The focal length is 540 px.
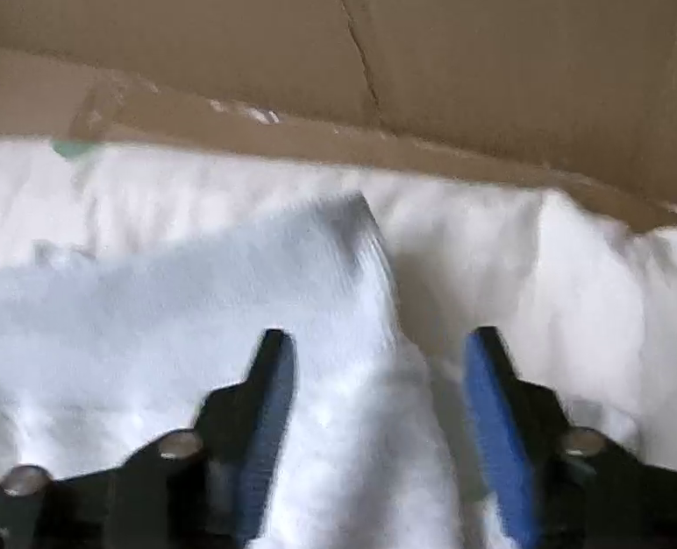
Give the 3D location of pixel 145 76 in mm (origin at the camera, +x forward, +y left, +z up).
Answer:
(314, 126, 123)

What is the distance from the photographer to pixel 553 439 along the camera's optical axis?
0.265 feet

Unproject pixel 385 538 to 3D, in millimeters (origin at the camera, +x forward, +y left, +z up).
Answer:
(151, -13, -81)

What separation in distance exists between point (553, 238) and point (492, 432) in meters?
0.117

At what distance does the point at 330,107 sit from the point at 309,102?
0.47 inches

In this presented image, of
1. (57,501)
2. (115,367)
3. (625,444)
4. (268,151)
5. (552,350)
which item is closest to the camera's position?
(57,501)

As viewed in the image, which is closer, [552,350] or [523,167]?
[552,350]

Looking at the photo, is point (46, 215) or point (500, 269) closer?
point (500, 269)

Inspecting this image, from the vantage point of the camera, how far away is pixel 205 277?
0.188 m

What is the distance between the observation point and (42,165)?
0.944ft

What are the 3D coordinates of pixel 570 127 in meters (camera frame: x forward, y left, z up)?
(0.189, -0.090, 0.055)

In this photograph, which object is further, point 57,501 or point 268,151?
point 268,151

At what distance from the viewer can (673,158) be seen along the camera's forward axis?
173 mm

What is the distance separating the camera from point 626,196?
0.663 feet

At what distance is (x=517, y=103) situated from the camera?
19.2 centimetres

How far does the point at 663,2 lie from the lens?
0.120 meters

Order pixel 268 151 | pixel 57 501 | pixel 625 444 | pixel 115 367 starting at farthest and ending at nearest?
pixel 268 151
pixel 115 367
pixel 625 444
pixel 57 501

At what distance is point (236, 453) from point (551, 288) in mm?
140

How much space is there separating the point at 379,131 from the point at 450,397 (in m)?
0.136

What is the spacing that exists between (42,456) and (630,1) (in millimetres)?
281

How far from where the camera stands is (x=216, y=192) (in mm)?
241

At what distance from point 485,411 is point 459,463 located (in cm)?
7.1

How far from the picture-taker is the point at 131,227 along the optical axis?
0.805ft
